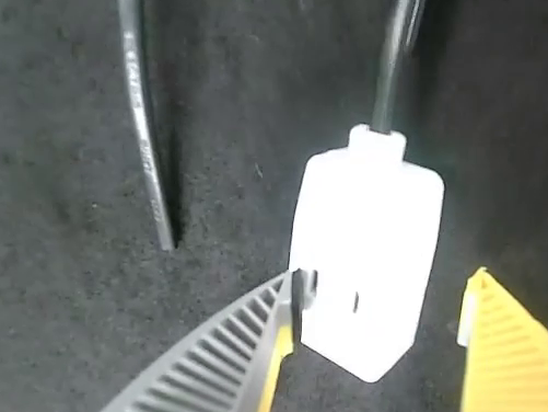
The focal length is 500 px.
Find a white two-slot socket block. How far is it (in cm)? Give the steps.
Pixel: (365, 261)
Edges: (334, 361), (388, 135)
Apparent size = sqrt((388 - 334)**2 + (361 - 135)**2) = 232 px
True size ~ 5.3 cm
Depth = focal length * true size / apparent size = 500 * 5.3 / 232 = 11.4 cm
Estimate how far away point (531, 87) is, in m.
0.12
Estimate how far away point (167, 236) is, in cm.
13.3
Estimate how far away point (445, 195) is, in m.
0.13
